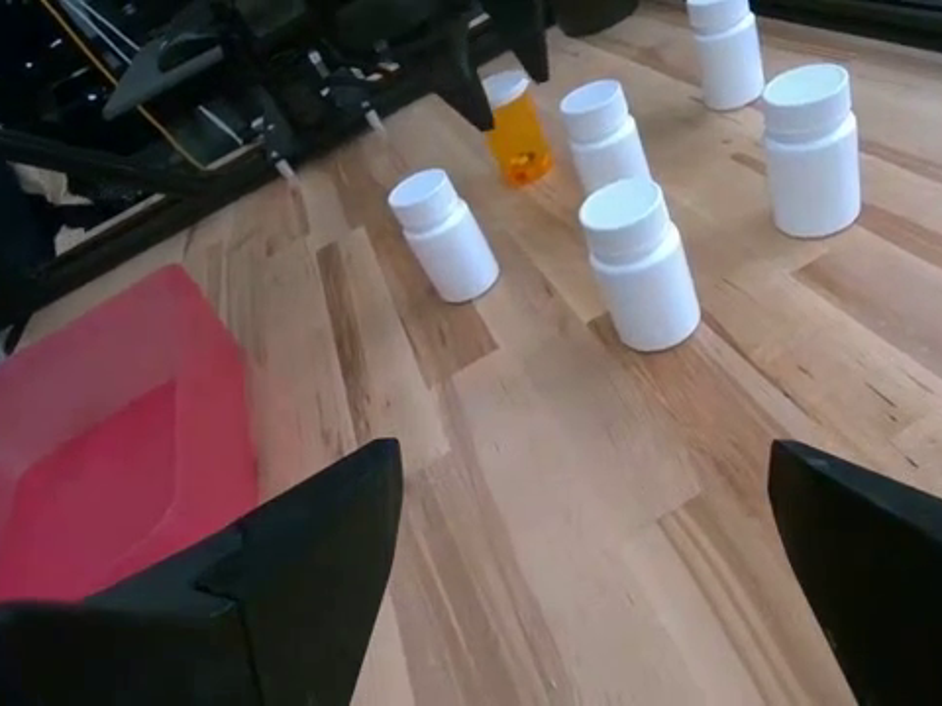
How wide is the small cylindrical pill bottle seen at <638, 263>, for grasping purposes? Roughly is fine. Roughly 4 centimeters.
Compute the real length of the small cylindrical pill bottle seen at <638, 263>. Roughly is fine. Maybe 8 centimeters.
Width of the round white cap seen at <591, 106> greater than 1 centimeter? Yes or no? yes
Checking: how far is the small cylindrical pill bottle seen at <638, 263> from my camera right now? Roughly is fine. Its depth is about 26 centimeters.
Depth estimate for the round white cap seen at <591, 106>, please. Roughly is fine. Close to 34 centimeters.
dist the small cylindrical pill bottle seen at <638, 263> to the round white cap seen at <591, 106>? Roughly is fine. Straight line: 12 centimeters.
